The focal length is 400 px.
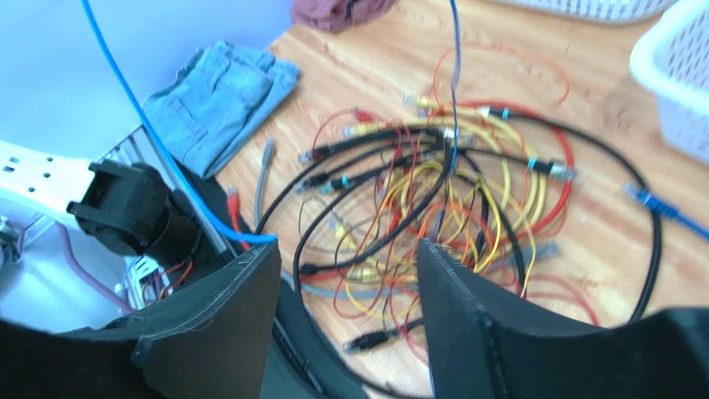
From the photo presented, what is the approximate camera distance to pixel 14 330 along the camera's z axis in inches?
1.45

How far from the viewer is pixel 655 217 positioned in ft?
1.11

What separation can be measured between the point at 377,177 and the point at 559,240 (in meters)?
0.20

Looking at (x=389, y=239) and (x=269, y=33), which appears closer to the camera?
(x=389, y=239)

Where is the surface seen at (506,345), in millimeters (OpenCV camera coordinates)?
(24, 23, 63)

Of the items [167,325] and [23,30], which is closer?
[167,325]

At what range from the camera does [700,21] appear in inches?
12.51

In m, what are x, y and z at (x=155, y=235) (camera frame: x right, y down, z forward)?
(-0.221, 0.040, 0.435)

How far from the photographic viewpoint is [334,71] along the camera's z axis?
0.59 m

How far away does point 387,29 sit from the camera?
0.59 metres

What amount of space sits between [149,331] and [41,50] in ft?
2.24

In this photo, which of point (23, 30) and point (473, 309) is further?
point (23, 30)

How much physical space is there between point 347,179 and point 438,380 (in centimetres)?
35.9

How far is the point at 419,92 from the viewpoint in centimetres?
50.9

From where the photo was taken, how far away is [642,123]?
386mm

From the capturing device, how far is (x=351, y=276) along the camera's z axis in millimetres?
408

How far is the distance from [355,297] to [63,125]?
0.57 metres
